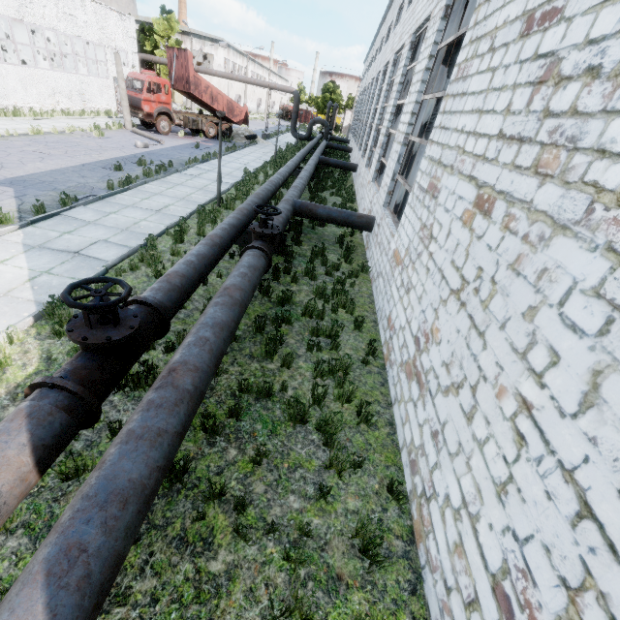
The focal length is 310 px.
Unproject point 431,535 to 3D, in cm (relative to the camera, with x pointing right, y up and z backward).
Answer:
(135, -250, -344)

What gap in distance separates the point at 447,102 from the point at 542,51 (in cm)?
298

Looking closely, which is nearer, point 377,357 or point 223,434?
point 223,434

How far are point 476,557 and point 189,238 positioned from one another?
9711mm

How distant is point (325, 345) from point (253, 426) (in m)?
2.46

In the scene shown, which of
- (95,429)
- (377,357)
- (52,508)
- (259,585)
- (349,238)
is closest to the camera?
(259,585)

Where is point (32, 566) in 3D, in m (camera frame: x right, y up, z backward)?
(-1.84, -1.70, -2.05)

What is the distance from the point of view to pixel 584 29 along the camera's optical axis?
270cm

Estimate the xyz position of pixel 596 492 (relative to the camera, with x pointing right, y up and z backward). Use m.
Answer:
(1.69, -1.08, -1.83)

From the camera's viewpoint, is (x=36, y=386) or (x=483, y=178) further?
(x=483, y=178)

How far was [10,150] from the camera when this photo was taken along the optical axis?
1377 cm

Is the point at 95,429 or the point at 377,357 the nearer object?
the point at 95,429

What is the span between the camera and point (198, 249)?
6242mm

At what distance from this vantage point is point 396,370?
18.5 ft

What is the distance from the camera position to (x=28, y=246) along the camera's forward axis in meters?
7.56

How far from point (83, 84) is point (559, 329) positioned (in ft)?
120

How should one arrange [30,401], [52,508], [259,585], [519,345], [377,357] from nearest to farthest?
[519,345]
[30,401]
[259,585]
[52,508]
[377,357]

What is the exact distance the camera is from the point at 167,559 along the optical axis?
3172 millimetres

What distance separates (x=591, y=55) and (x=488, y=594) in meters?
4.46

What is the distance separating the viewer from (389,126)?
12781 mm

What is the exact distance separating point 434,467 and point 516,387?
1622 mm

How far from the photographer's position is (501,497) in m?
2.55

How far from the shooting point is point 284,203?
1016 centimetres
